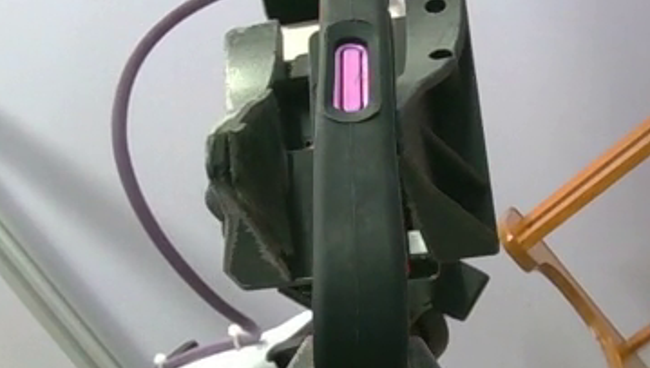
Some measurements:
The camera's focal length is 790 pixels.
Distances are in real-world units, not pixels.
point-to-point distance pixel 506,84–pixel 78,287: 0.476 m
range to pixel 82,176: 0.814 m
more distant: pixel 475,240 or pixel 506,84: pixel 506,84
